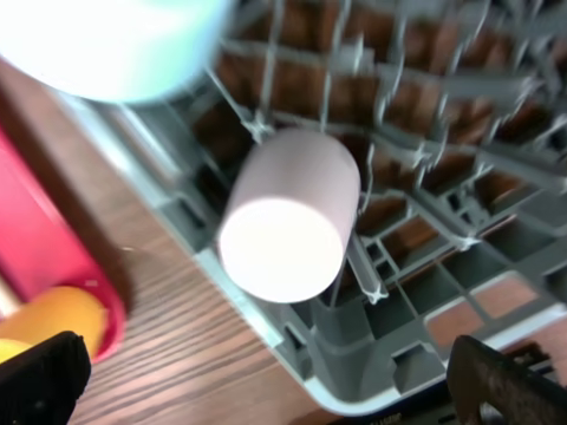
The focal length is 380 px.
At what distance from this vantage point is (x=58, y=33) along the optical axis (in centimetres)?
12.7

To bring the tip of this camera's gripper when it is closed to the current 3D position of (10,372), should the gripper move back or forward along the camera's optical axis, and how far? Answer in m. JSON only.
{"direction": "back", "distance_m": 0.028}

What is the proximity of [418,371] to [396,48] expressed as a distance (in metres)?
0.19

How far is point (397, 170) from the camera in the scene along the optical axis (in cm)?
27.4

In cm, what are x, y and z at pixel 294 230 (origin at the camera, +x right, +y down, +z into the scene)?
(0.5, 0.8, 16.6)

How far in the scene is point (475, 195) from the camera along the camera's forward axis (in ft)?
0.87

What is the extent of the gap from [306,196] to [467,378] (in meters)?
0.10

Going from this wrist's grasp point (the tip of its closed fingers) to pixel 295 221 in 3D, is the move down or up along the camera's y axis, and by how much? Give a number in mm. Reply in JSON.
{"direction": "up", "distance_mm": 31}

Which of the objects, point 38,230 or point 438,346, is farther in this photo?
point 38,230

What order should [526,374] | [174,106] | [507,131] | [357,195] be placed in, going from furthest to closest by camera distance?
[507,131]
[174,106]
[357,195]
[526,374]

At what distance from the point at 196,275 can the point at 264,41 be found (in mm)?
178

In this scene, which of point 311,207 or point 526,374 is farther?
point 311,207

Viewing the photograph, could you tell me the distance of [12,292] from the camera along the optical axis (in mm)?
296

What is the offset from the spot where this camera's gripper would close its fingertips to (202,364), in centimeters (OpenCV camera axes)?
(-6.6, 9.8, 23.7)

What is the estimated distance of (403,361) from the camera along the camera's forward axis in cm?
22.7

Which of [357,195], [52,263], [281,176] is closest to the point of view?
[281,176]

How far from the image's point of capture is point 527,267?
22.7 centimetres

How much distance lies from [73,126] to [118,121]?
0.11m

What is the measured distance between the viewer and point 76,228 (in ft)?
0.94

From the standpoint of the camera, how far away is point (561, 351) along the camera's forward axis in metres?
0.34

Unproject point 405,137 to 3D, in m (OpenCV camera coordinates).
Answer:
(0.060, -0.037, 0.193)

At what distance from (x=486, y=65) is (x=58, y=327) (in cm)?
33.1

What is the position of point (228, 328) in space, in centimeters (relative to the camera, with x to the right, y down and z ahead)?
(-4.6, 9.7, 31.9)

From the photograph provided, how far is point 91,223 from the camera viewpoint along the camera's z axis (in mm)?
285

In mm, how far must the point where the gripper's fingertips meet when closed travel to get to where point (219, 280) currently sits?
97

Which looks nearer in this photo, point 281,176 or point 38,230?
point 281,176

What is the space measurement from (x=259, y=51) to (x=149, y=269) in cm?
18.4
